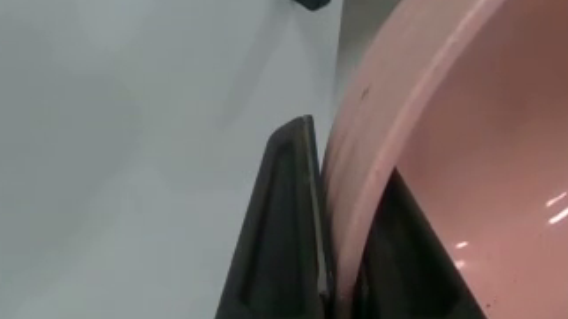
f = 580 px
How far is pixel (194, 212) from where the picture was taken?
Answer: 38.8 centimeters.
I need to know: is pixel (448, 281) over 4 centimeters from the camera?
Answer: Yes.
Estimate depth: pixel (267, 210).
Answer: 9.0 centimeters.
Depth to pixel (272, 177), please.
Answer: 9.7 centimeters.
